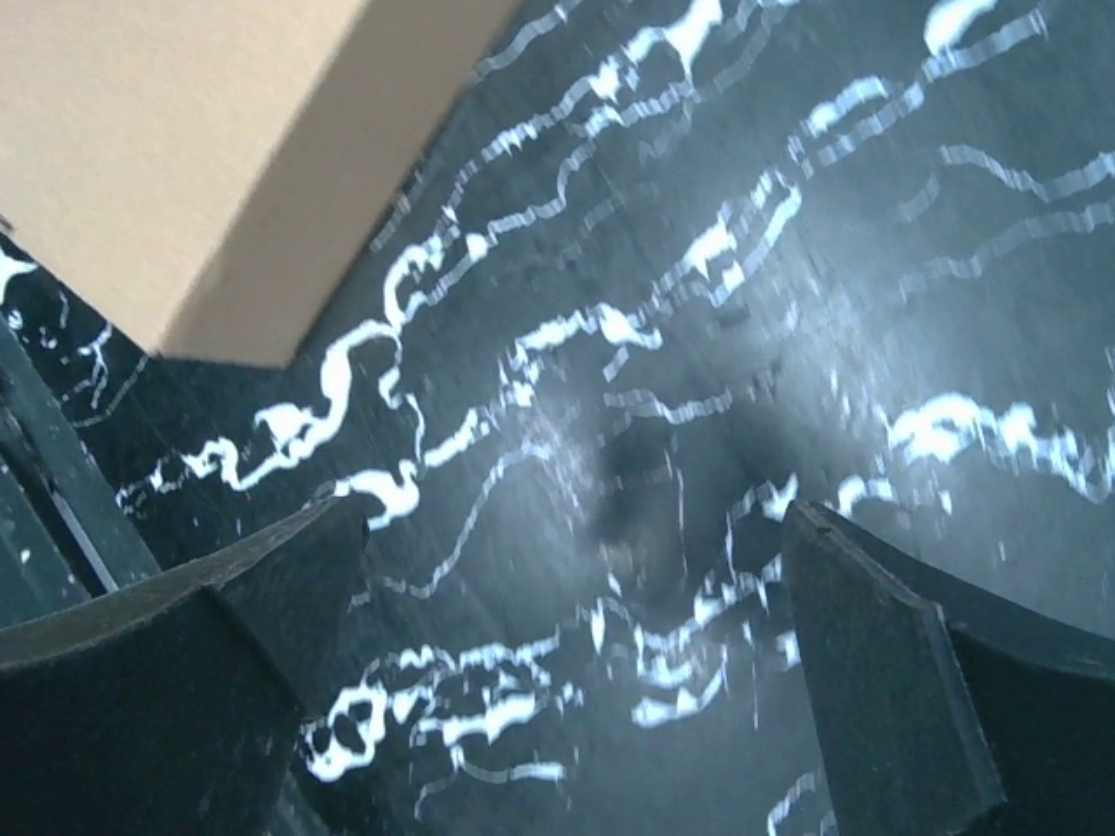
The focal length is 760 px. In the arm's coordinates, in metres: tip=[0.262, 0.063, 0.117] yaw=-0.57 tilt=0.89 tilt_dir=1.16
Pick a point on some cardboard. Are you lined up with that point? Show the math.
Cardboard: at (182, 140)
Spot straight below the gripper: (639, 479)
Error right in the picture ≈ -0.120 m
Error up in the picture ≈ 0.099 m
Picture right, in the arm's axes = (cos(yaw), sin(yaw)) = (cos(-0.57), sin(-0.57)) = (0.842, -0.540)
Picture up, in the arm's axes = (-sin(yaw), cos(yaw)) = (0.540, 0.842)
Move = error right * picture right + error up * picture up = -0.120 * (0.842, -0.540) + 0.099 * (0.540, 0.842) = (-0.048, 0.148) m
New position = tip + move = (0.262, 0.063) + (-0.048, 0.148) = (0.214, 0.211) m
Distance to move = sqrt((-0.048)^2 + 0.148^2) = 0.156 m
Lined up (within 0.02 m)? 0.156 >= 0.02, so no
